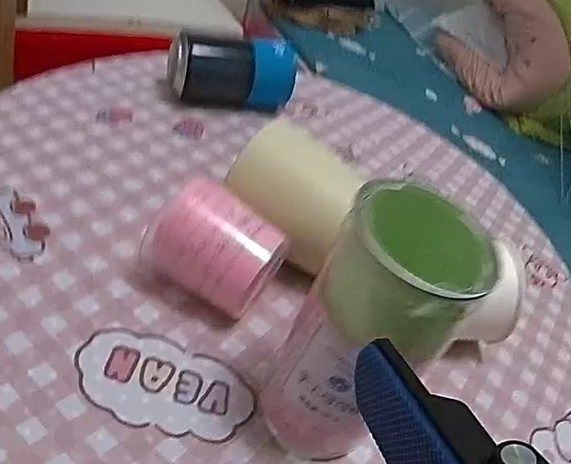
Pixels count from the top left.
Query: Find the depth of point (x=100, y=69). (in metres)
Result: 0.497
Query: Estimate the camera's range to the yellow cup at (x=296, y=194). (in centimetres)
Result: 33.1
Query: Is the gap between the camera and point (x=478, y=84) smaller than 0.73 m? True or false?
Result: False
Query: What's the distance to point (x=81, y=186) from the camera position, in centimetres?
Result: 36.5
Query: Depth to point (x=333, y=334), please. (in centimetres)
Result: 21.7
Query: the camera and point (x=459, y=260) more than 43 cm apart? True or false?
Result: False
